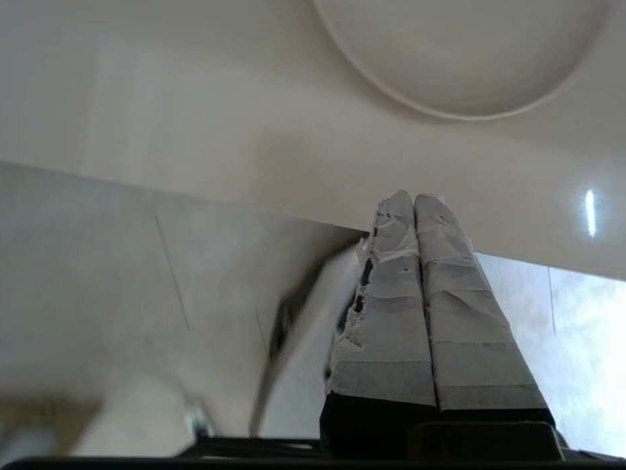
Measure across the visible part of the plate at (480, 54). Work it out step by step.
Real size ≈ 16.1 cm
Endpoints: (343, 54), (586, 54)
Apparent size = 586 − 343 = 243 px
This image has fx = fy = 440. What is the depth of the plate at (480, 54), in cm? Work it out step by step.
Depth = focal length × real size ÷ apparent size = 440 × 16.1 ÷ 243 = 29.2 cm
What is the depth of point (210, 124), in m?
0.266
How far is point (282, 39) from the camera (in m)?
0.264
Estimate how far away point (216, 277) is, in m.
1.136
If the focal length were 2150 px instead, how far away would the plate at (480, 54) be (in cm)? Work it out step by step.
Depth = focal length × real size ÷ apparent size = 2150 × 16.1 ÷ 243 = 142.4 cm
